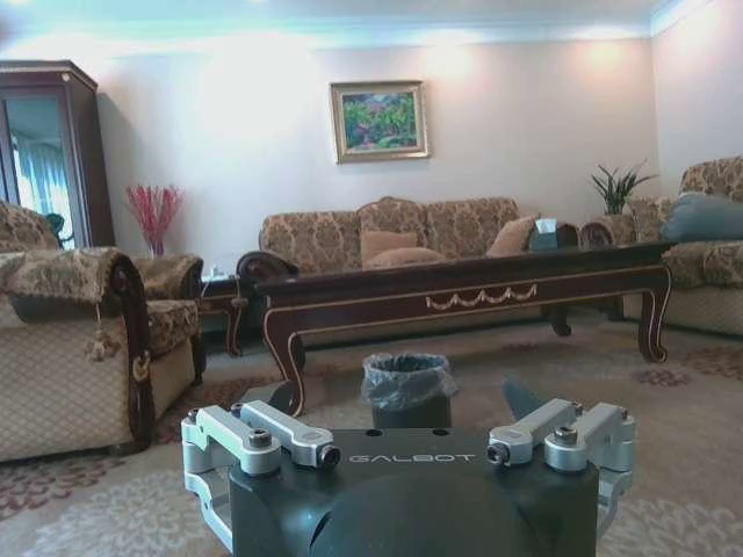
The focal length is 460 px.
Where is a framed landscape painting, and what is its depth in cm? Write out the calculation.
Position in the image: (377, 115)
Opposite edges: (333, 123), (424, 117)
Size in pixels = sqrt((424 - 333)^2 + (123 - 117)^2) = 91 px
Actual size: about 77.8 cm
Depth = focal length * actual size / size in pixels = 460 * 77.8 / 91 = 393.3 cm
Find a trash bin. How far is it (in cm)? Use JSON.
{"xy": [409, 389], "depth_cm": 115.3}
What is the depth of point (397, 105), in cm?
384.1
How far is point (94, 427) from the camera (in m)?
1.409
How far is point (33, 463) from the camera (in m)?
1.458
